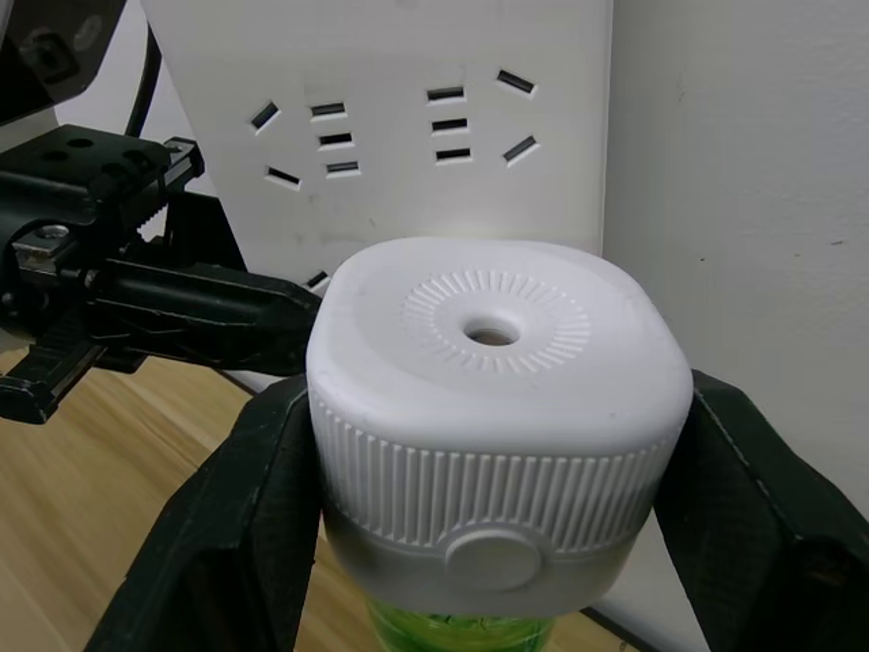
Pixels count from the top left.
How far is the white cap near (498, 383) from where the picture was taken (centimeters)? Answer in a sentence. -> The white cap near (498, 383) is at a depth of 7 cm.
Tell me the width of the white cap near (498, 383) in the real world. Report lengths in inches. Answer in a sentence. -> Measured across, the white cap near (498, 383) comes to 2 in.
